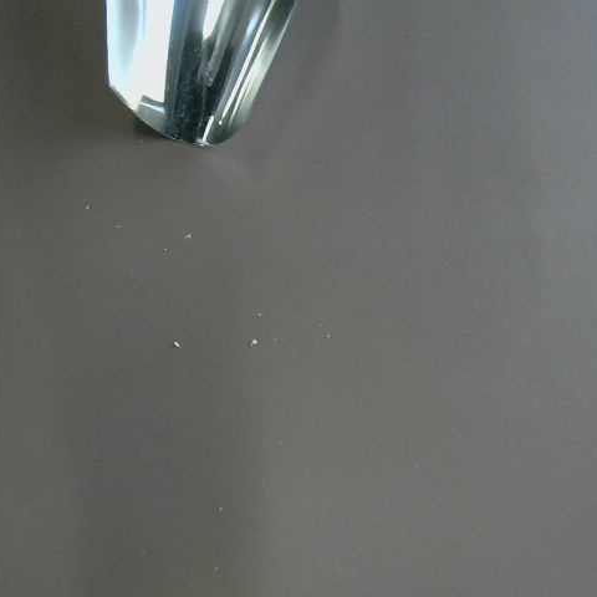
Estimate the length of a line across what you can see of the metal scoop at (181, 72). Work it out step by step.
Actual span ≈ 7.5 cm
Edge pixels: (107, 72), (266, 72)
Apparent span = 266 - 107 = 159 px
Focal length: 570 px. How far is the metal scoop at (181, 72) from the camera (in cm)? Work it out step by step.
Distance = focal length * actual span / apparent span = 570 * 7.5 / 159 = 26.9 cm
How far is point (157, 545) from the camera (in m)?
0.298
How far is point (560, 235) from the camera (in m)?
0.290
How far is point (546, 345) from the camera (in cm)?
29.1
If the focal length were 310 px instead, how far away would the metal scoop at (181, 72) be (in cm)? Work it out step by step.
Distance = focal length * actual span / apparent span = 310 * 7.5 / 159 = 14.6 cm
